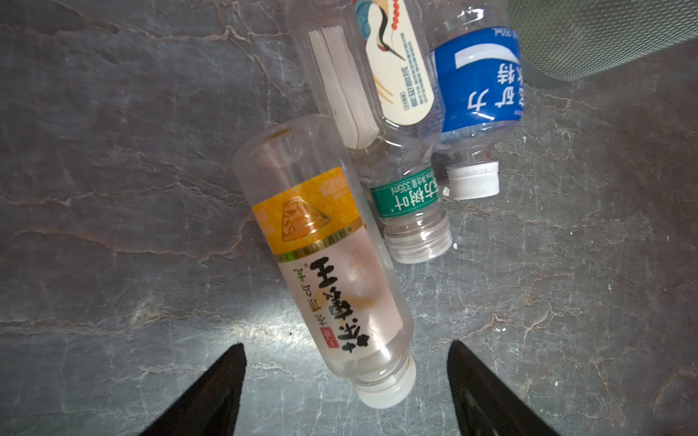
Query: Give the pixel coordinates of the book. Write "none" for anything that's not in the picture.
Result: none
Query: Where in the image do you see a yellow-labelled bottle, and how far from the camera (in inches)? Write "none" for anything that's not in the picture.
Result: (321, 256), 4.4 inches
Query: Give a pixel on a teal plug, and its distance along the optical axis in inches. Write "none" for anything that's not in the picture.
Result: none
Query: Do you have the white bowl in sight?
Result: No.
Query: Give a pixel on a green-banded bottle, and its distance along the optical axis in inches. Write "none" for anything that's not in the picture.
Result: (405, 196), 5.5 inches
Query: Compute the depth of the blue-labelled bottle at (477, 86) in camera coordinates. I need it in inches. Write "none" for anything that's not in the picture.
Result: 5.4 inches.
